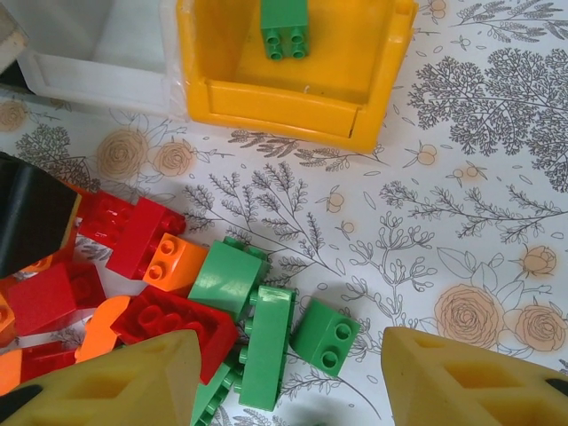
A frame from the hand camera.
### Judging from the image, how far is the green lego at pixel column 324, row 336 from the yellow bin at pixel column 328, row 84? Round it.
Roughly 17 cm in a straight line.

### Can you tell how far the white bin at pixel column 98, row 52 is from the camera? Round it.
That's 28 cm.

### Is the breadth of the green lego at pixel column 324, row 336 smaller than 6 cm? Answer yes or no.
yes

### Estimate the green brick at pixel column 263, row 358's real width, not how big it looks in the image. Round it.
That'd be about 2 cm.

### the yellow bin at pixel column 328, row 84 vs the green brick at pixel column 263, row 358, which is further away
That would be the yellow bin.

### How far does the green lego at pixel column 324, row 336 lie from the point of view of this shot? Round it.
About 19 cm.

